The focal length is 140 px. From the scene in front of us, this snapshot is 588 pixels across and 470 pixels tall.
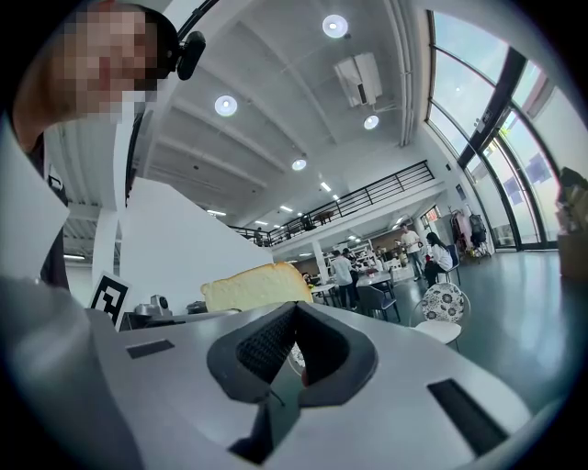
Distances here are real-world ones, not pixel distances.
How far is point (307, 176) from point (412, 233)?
4974 mm

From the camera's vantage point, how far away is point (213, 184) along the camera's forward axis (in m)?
5.976

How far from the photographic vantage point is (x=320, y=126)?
4451 millimetres

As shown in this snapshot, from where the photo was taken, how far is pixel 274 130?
444.8 cm

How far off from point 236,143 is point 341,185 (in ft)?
18.184

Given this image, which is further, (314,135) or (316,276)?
(316,276)

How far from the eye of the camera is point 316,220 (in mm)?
6112

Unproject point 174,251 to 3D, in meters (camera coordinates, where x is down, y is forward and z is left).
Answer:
(0.341, 2.109, 2.269)

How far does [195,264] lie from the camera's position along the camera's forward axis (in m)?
2.382

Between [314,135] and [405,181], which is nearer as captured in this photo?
[405,181]

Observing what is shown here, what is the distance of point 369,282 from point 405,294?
4.729 ft

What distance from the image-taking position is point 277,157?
5601 millimetres

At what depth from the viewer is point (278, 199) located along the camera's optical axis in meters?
7.177

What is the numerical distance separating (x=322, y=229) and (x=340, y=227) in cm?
72.8

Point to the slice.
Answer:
(255, 286)

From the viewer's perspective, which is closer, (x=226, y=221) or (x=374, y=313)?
(x=374, y=313)

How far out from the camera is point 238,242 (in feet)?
11.874

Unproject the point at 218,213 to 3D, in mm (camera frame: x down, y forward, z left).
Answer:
(-1226, 7671, 4619)
